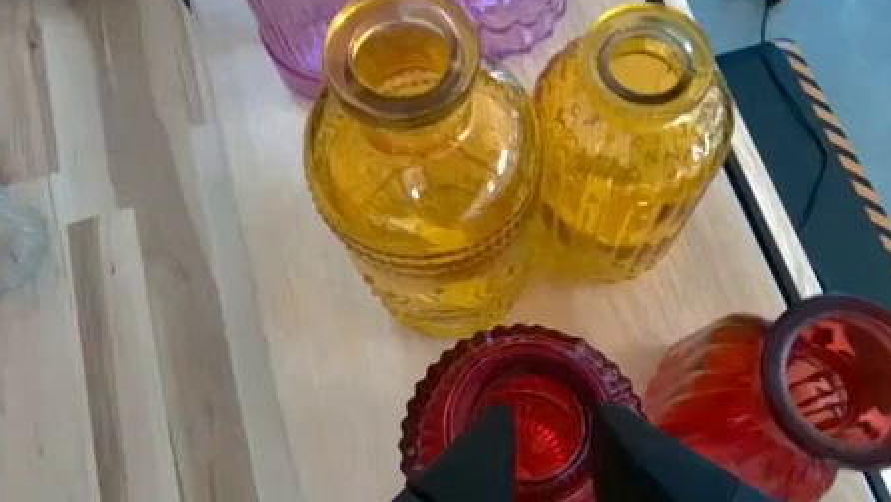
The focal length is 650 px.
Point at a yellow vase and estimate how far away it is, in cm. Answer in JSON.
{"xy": [422, 139], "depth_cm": 14.4}
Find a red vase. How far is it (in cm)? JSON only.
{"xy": [796, 397], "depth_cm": 13.8}
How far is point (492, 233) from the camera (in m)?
0.17
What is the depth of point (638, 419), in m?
0.10
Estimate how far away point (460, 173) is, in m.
0.16
